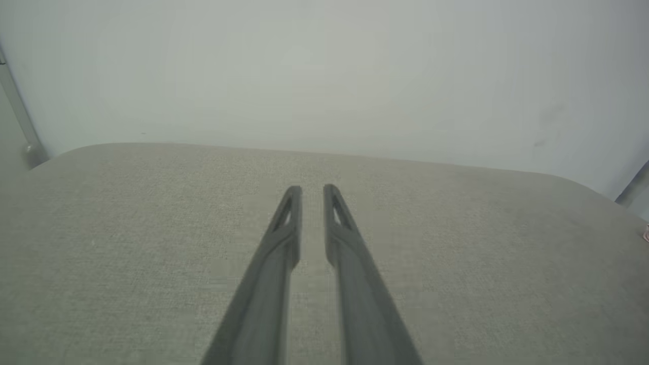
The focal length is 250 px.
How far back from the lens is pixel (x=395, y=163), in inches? Around 18.7 in
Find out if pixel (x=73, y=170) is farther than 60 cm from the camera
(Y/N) N
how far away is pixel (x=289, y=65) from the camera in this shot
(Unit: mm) Around 558 mm
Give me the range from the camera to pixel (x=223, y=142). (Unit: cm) Around 63.3 cm
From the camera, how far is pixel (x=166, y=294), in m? Around 0.196 m
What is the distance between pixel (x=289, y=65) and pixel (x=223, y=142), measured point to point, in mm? Around 255 mm
